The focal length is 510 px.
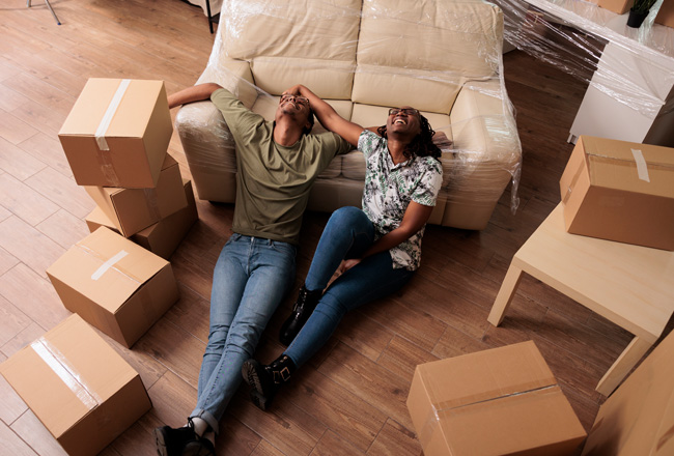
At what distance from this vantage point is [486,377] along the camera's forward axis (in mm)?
1424

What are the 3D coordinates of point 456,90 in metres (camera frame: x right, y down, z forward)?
(0.53, -0.61, 2.27)

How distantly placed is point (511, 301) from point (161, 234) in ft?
4.51

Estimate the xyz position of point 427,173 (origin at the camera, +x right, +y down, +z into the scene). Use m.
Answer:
(0.32, -0.19, 1.78)

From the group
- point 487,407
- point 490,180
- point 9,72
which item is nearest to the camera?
point 487,407

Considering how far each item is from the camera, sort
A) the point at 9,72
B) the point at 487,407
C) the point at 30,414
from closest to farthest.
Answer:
the point at 487,407, the point at 30,414, the point at 9,72

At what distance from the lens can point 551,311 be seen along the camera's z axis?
2025 mm

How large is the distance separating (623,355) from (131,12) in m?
3.65

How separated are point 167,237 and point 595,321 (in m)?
1.73

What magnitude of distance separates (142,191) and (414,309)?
1.11 metres

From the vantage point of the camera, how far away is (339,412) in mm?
1690

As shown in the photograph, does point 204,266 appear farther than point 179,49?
No

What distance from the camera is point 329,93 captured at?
2.34 m

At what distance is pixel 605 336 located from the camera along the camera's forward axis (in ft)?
6.41

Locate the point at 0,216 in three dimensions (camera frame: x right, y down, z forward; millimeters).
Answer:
(-1467, -52, 2225)

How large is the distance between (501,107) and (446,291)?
2.65 ft

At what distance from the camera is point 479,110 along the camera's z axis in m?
2.12

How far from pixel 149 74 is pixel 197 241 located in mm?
1419

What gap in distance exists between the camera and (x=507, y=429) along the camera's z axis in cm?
133

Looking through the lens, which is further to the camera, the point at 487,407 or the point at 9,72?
the point at 9,72

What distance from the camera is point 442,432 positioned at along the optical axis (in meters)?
1.31

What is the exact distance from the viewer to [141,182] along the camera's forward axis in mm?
1783

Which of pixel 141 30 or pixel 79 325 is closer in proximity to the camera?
pixel 79 325
